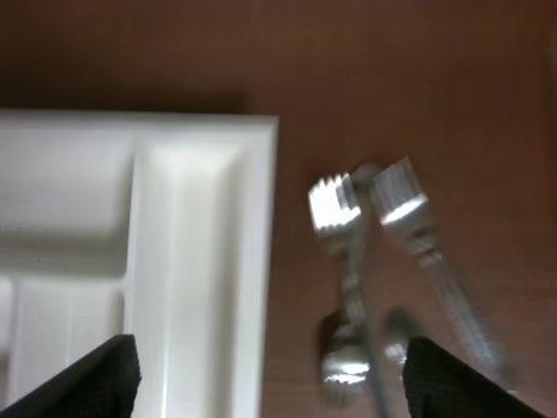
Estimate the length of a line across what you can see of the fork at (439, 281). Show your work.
Real span ≈ 16.6 cm
Edges: (384, 170), (480, 363)
Apparent span = √((480 − 384)² + (363 − 170)²) = 216 px
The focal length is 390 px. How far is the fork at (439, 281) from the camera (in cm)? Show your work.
Distance from the camera = focal length × real span ÷ apparent span = 390 × 16.6 ÷ 216 = 30.0 cm
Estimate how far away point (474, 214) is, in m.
0.301
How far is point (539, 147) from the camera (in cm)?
30.0
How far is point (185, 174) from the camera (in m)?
0.315
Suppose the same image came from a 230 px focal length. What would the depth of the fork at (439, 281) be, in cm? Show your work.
Distance from the camera = focal length × real span ÷ apparent span = 230 × 16.6 ÷ 216 = 17.7 cm
